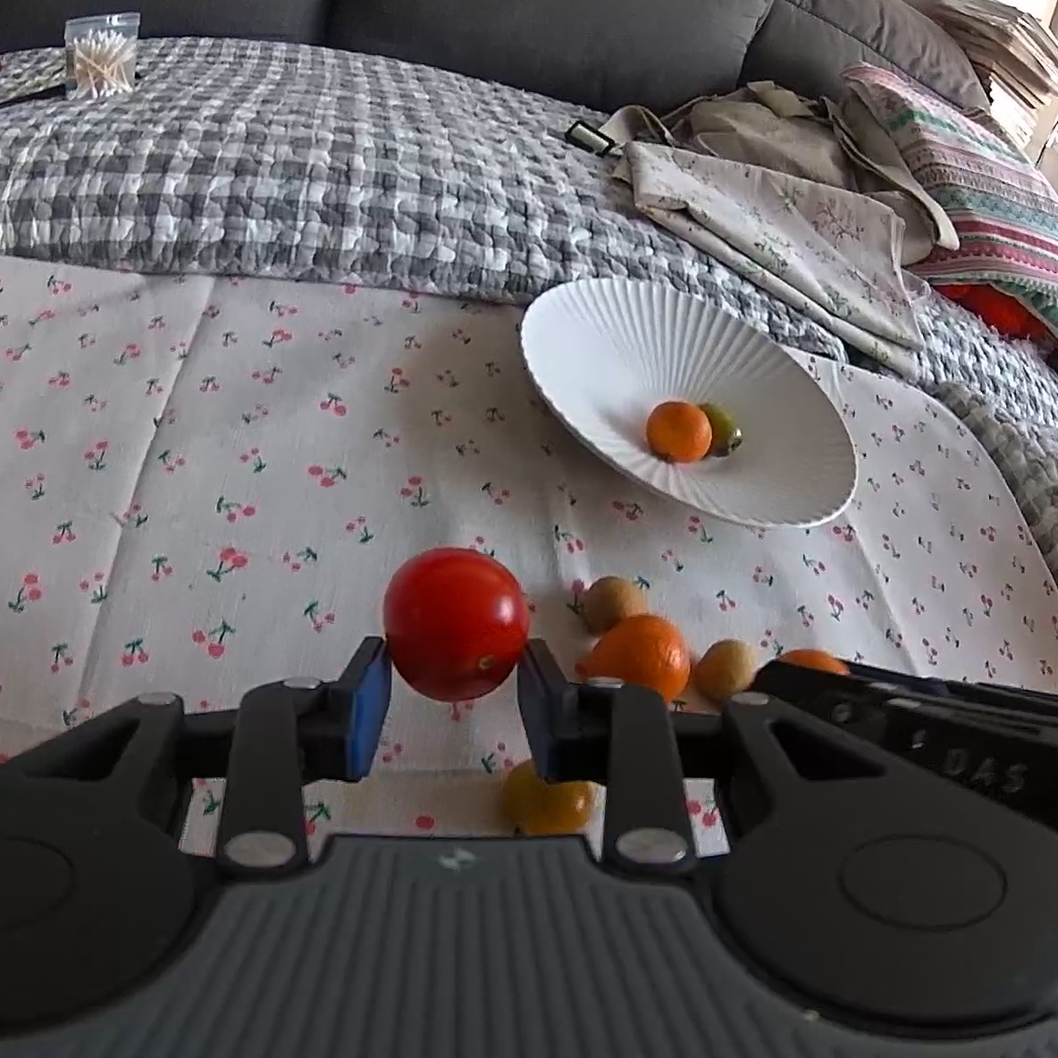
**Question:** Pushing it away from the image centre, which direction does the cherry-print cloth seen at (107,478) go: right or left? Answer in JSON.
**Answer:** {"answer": "left"}

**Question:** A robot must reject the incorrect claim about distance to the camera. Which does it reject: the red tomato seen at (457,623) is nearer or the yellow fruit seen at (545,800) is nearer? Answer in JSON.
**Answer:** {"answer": "the yellow fruit is nearer"}

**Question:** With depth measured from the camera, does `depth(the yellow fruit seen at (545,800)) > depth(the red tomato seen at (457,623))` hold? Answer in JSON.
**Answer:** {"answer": "yes"}

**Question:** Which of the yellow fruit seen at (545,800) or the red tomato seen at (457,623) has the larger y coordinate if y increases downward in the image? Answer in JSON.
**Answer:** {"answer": "the yellow fruit"}

